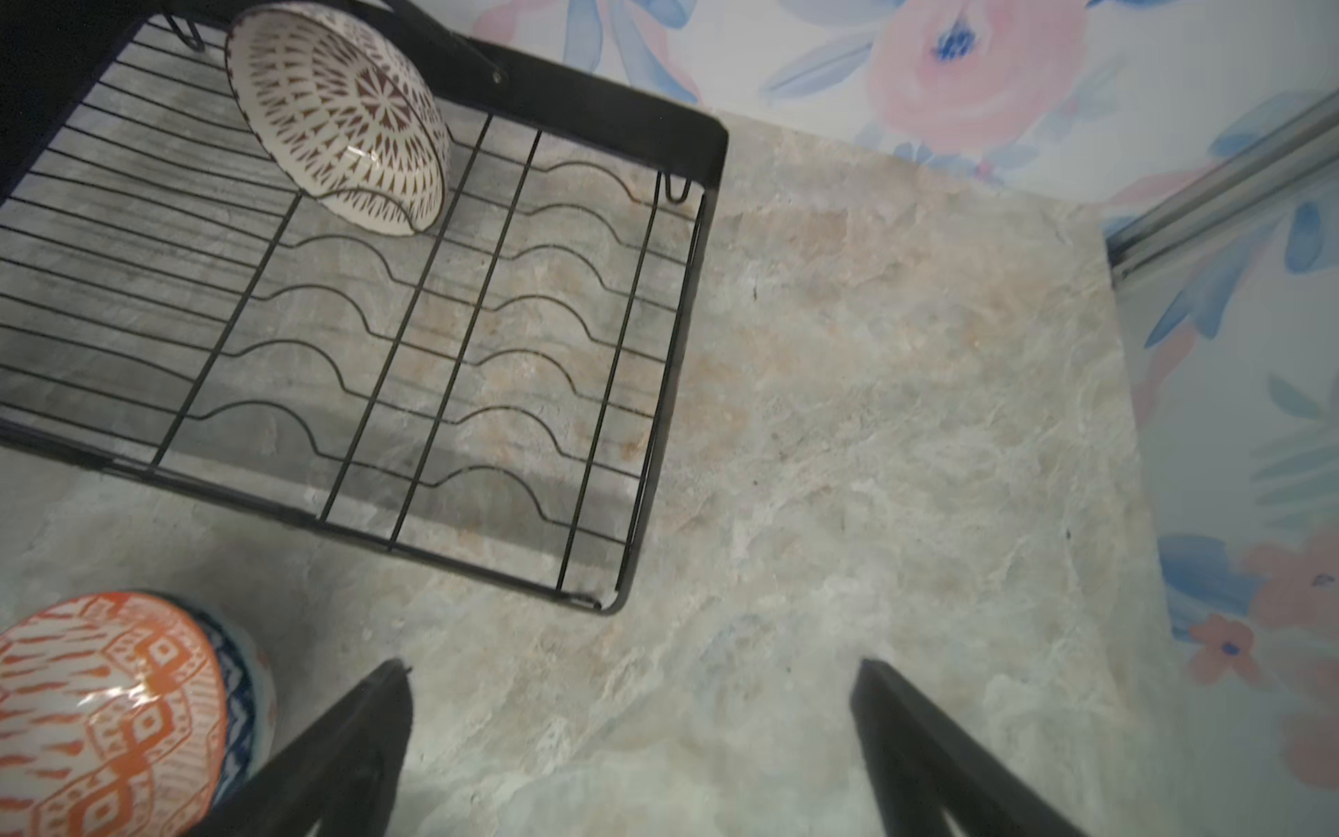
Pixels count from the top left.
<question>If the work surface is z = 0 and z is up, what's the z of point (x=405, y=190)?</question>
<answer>0.031 metres</answer>
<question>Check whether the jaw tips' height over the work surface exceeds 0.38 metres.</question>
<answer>no</answer>
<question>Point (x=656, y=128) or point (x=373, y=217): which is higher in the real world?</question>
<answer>point (x=656, y=128)</answer>
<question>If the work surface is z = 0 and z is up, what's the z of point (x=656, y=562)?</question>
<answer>0.000 metres</answer>
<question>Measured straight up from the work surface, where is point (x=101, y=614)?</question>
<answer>0.052 metres</answer>
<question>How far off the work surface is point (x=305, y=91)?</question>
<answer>0.070 metres</answer>
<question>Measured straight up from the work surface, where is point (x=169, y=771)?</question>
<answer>0.041 metres</answer>
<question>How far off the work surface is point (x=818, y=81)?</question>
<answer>0.045 metres</answer>
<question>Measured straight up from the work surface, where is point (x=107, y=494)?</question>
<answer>0.000 metres</answer>
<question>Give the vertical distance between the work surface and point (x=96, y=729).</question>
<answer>0.044 metres</answer>
